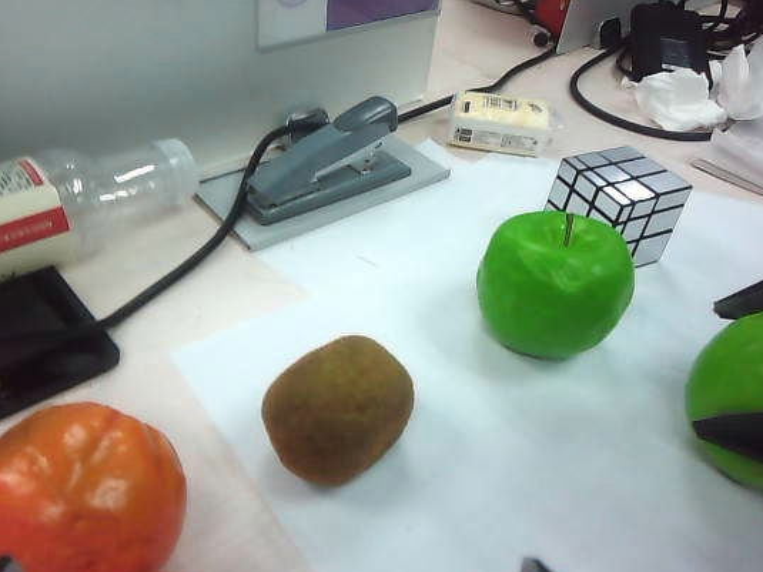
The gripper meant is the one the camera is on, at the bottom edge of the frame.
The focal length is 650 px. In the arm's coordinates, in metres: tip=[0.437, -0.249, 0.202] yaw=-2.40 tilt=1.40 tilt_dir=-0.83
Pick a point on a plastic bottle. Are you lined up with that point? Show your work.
Plastic bottle: at (20, 220)
Going straight down, the gripper lands: below the picture
Offset right in the picture ≈ -0.161 m
Offset up in the picture ≈ 0.251 m
Picture right, in the arm's axes = (cos(yaw), sin(yaw)) = (cos(-2.40), sin(-2.40)) = (-0.737, -0.675)
Picture up, in the arm's axes = (-sin(yaw), cos(yaw)) = (0.675, -0.737)
Move = offset right × picture right + offset up × picture up = -0.161 × (-0.737, -0.675) + 0.251 × (0.675, -0.737) = (0.288, -0.076) m
Goal = tip + move = (0.437, -0.249) + (0.288, -0.076) = (0.725, -0.325) m
Distance to move = √(0.288² + (-0.076)²) = 0.298 m
Lined up (within 0.02 m)? 0.298 ≥ 0.02, so no
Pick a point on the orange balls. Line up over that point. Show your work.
Orange balls: at (72, 501)
Going straight down, the gripper lands: below the picture
Offset right in the picture ≈ -0.075 m
Offset up in the picture ≈ 0.073 m
Picture right, in the arm's axes = (cos(yaw), sin(yaw)) = (cos(-2.40), sin(-2.40)) = (-0.737, -0.675)
Picture up, in the arm's axes = (-sin(yaw), cos(yaw)) = (0.675, -0.737)
Move = offset right × picture right + offset up × picture up = -0.075 × (-0.737, -0.675) + 0.073 × (0.675, -0.737) = (0.105, -0.003) m
Goal = tip + move = (0.437, -0.249) + (0.105, -0.003) = (0.542, -0.252) m
Distance to move = √(0.105² + (-0.003)²) = 0.105 m
Lined up before moving (within 0.02 m)? 0.105 ≥ 0.02, so no
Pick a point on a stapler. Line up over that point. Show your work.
Stapler: at (324, 163)
Going straight down, the gripper lands: below the picture
Offset right in the picture ≈ 0.001 m
Offset up in the picture ≈ 0.357 m
Picture right, in the arm's axes = (cos(yaw), sin(yaw)) = (cos(-2.40), sin(-2.40)) = (-0.737, -0.675)
Picture up, in the arm's axes = (-sin(yaw), cos(yaw)) = (0.675, -0.737)
Move = offset right × picture right + offset up × picture up = 0.001 × (-0.737, -0.675) + 0.357 × (0.675, -0.737) = (0.240, -0.264) m
Goal = tip + move = (0.437, -0.249) + (0.240, -0.264) = (0.677, -0.513) m
Distance to move = √(0.240² + (-0.264)²) = 0.357 m
Lined up before moving (within 0.02 m)? 0.357 ≥ 0.02, so no
